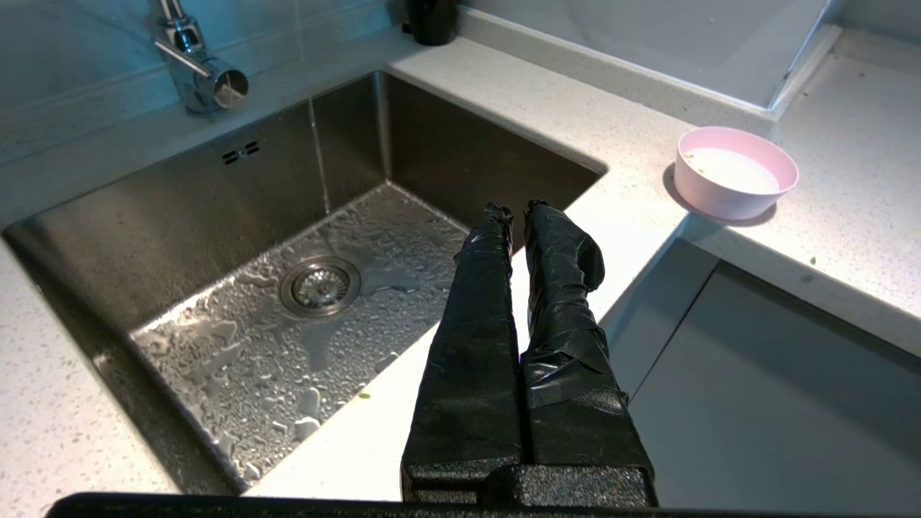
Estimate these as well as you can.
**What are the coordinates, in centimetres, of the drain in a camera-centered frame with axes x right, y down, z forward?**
(-20.5, 2.3, 67.9)

